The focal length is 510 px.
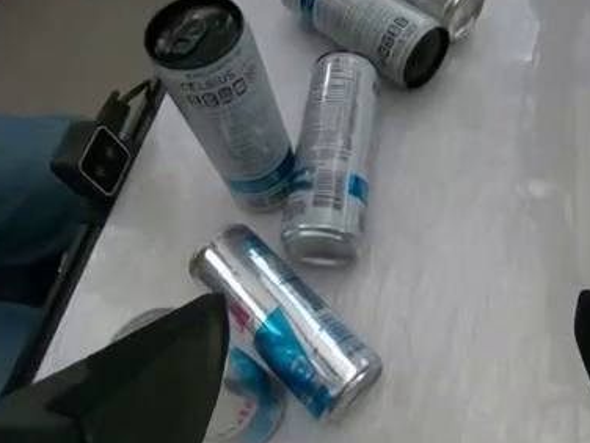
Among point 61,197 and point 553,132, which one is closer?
point 553,132

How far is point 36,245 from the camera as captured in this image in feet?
2.078

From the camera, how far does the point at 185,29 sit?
281mm

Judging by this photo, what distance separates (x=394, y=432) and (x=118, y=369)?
0.904ft

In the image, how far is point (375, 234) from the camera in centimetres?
37.6

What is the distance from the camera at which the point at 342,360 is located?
288 mm

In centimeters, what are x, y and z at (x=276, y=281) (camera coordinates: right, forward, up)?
(-1.0, 32.0, -3.8)

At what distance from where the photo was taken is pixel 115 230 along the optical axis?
424 millimetres

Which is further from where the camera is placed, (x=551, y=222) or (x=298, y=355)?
(x=551, y=222)

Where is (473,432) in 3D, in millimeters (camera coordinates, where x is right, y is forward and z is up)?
(110, 300, -130)

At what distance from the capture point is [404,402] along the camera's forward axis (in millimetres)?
317

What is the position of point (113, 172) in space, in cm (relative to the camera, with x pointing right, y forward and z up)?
(-14.2, 42.6, 3.9)

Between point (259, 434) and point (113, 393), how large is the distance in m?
0.246

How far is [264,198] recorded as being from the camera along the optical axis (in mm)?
380

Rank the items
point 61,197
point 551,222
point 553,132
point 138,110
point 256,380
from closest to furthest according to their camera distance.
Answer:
point 256,380, point 551,222, point 553,132, point 138,110, point 61,197

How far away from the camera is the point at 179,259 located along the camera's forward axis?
400mm

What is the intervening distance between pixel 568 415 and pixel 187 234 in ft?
0.974

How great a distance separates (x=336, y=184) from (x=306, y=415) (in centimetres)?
15.1

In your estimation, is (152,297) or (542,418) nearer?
(542,418)

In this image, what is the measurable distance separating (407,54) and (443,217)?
0.128 m

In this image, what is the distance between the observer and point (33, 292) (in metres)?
0.639

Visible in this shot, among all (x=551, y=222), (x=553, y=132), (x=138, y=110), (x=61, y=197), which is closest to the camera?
(x=551, y=222)

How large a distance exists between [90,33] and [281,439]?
1.743 m
